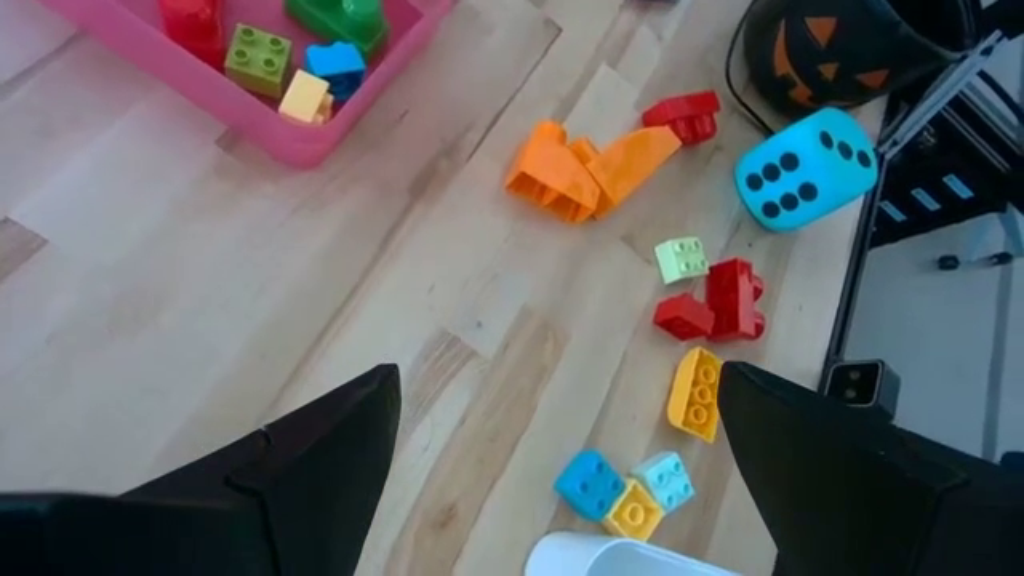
(1) Which side of the blue brick at (588, 485) needs a block so the green brick at (261, 50) can't slide sideways into it, left or right, from the camera's view?
Solution: left
(2) Which side of the photo is the green brick at (261, 50) not on, right or left?
Solution: right
(3) To drag a selection box from the center of the blue brick at (588, 485) to the center of the green brick at (261, 50) in top-origin pixel coordinates, would the y displacement be negative or positive?
Solution: negative
